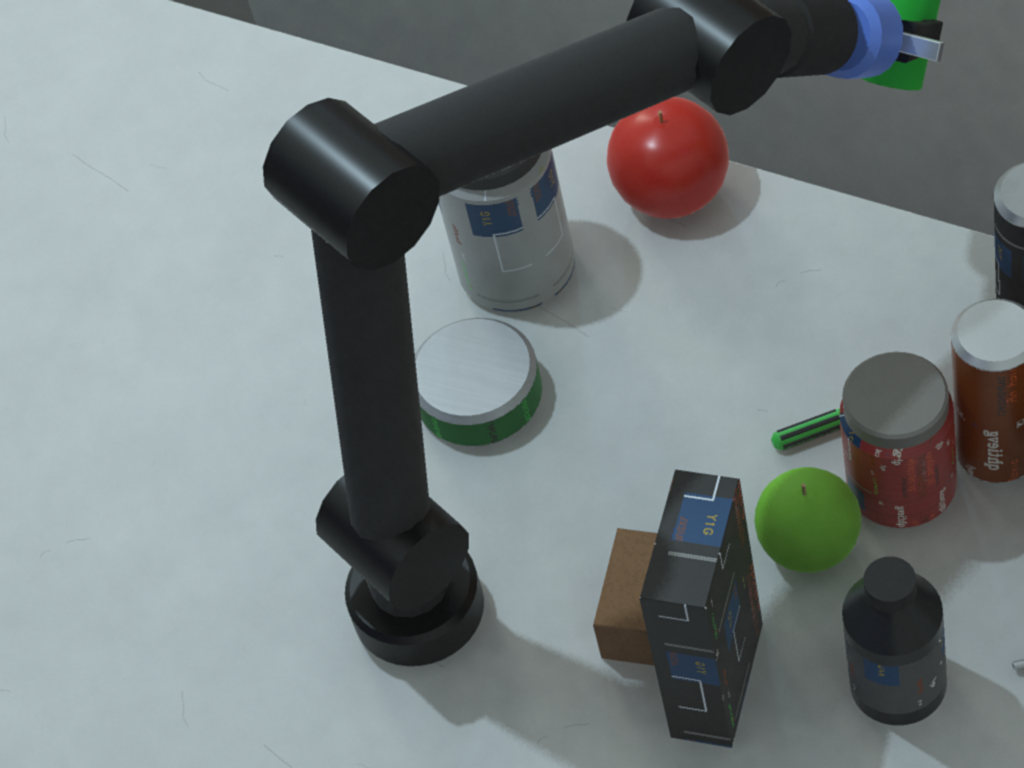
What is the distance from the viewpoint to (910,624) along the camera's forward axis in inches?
65.53

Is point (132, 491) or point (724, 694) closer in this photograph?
point (724, 694)

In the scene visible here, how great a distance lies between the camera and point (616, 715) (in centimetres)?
177.4

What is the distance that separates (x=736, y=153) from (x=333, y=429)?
31.93 inches

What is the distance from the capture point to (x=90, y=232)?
6.742 feet

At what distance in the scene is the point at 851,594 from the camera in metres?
1.690

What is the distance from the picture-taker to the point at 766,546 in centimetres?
178.5

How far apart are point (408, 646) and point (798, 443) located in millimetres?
287

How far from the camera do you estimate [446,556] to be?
68.87 inches

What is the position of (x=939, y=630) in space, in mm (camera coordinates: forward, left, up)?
(1678, -248, -143)

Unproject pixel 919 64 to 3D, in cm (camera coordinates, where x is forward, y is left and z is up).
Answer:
(182.4, -25.7, 20.2)

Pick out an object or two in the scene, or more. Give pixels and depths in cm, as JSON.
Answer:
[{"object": "bottle", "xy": [895, 643], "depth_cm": 166.7}, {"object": "screwdriver", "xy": [806, 430], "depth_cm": 185.5}]

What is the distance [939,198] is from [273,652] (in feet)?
3.098

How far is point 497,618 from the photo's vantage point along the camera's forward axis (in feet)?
5.989

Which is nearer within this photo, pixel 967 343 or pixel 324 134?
pixel 324 134

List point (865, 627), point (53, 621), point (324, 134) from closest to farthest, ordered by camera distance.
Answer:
point (324, 134) → point (865, 627) → point (53, 621)

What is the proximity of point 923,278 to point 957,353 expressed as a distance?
0.201m

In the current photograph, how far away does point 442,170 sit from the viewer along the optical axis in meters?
1.530
